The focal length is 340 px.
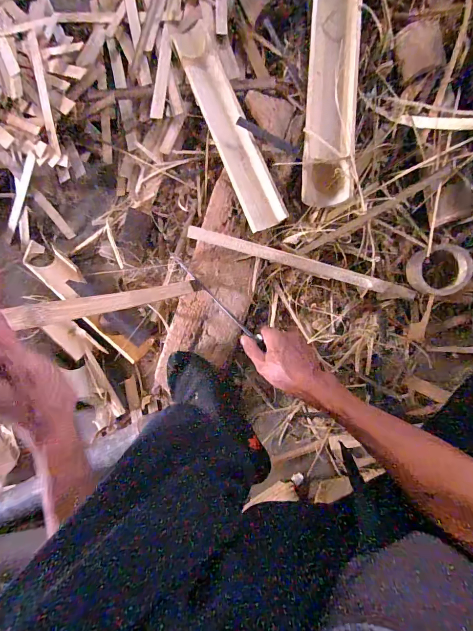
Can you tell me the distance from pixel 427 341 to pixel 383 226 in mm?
199

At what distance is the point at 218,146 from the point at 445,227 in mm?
386

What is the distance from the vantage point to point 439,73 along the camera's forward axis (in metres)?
0.509

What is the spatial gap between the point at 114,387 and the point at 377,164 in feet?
1.977

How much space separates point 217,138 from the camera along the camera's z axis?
56.3cm

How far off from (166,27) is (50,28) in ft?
0.781

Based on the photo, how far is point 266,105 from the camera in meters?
0.553

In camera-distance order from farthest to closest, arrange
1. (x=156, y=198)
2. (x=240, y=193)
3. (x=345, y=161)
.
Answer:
(x=156, y=198)
(x=240, y=193)
(x=345, y=161)

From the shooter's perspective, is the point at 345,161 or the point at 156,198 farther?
the point at 156,198

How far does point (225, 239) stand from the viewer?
1.864 ft

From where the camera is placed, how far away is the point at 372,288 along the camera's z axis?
55.3 cm

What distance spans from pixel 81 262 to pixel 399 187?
587 mm

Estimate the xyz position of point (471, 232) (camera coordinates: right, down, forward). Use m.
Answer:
(0.362, -0.128, 0.527)

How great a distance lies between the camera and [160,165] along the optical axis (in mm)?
611

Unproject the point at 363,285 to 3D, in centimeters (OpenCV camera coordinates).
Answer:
(20.6, -4.8, 55.5)

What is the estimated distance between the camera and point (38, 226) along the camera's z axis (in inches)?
26.21

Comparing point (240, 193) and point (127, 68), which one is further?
point (127, 68)

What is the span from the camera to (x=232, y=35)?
592 millimetres

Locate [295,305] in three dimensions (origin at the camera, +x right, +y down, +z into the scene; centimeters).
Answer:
(10.0, -1.7, 58.0)

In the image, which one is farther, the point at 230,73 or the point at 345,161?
the point at 230,73

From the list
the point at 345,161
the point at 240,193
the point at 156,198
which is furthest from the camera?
the point at 156,198

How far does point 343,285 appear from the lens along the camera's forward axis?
0.564 metres

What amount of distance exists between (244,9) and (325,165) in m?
0.330
